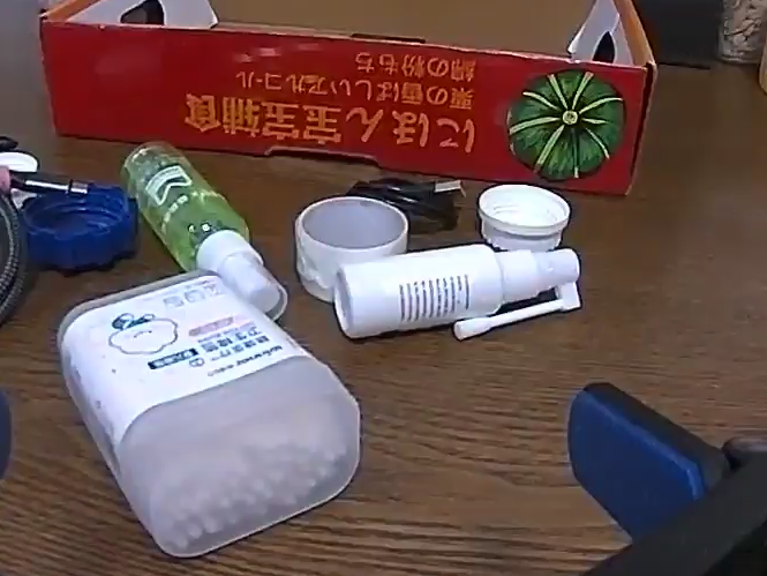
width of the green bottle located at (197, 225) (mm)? Close to 32 millimeters.
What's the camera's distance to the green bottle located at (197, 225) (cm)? Depth: 35.0 centimeters.
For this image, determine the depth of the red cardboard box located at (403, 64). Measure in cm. Roughly 42.4 centimeters from the viewpoint.
